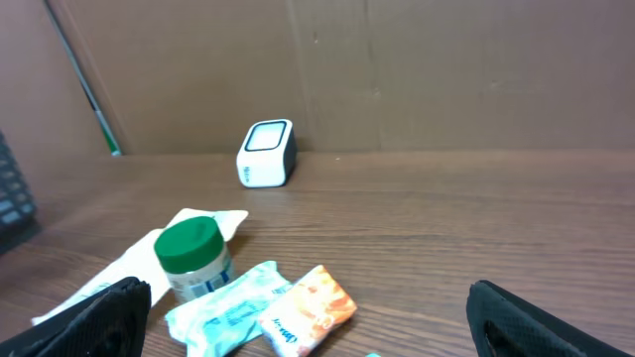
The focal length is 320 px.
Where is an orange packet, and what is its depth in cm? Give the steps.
Position in the image: (306, 309)
Edges: (285, 292), (324, 337)
Span in pixels = √((324 − 285)² + (337 − 292)²) = 60 px
Actual span ≈ 4.9 cm
Distance from the camera = focal length × actual span / span in pixels = 320 × 4.9 / 60 = 26.1 cm
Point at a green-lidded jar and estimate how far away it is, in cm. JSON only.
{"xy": [191, 255], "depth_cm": 30.5}
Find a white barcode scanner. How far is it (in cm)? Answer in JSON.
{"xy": [266, 152], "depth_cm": 56.8}
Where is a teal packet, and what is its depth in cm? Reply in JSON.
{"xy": [233, 305], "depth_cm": 29.9}
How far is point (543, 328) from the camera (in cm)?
6.7
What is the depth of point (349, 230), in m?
0.426
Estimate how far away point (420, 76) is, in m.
0.548
